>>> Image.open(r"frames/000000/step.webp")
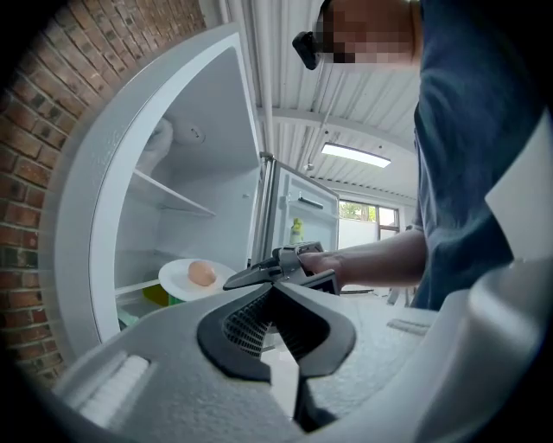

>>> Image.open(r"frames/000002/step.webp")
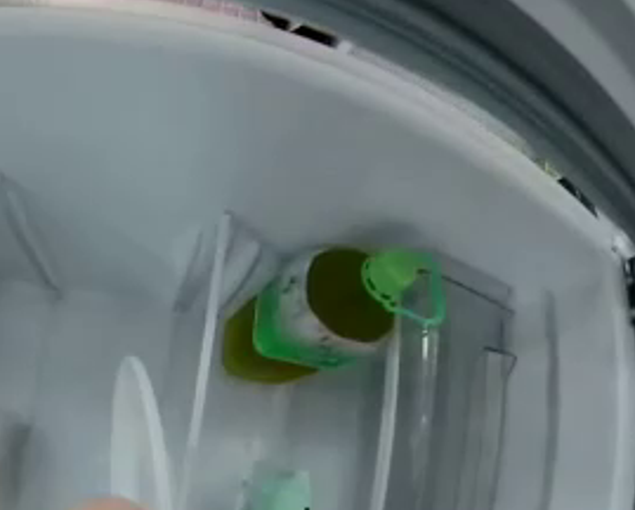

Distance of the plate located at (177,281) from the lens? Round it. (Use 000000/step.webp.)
About 18 cm
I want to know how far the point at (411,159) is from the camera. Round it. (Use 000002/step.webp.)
About 26 cm
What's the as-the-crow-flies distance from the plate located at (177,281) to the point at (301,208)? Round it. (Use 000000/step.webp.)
About 48 cm
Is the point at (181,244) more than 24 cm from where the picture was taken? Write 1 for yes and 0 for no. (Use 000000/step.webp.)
1
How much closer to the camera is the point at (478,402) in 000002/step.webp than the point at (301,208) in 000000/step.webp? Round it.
20 cm
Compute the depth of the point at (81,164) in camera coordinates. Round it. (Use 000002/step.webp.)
About 24 cm
